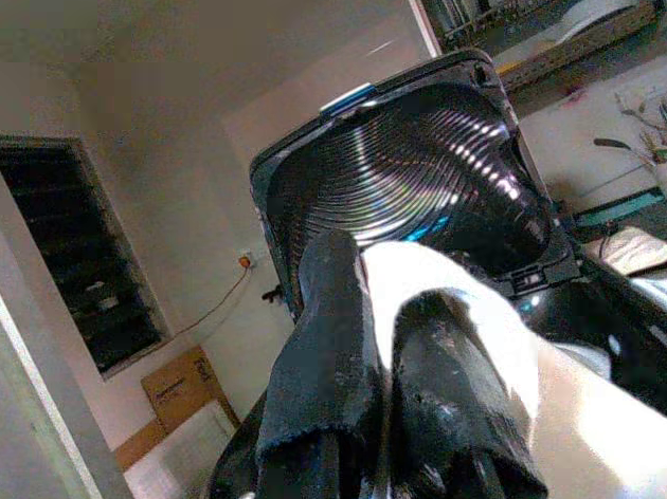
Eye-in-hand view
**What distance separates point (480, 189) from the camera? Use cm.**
around 69 centimeters

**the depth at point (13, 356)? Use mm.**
around 674 millimeters

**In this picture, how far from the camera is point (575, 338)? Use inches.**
around 24 inches

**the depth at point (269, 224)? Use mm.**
around 885 millimeters

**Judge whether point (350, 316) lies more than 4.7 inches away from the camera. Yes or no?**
no

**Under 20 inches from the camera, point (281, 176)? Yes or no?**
no

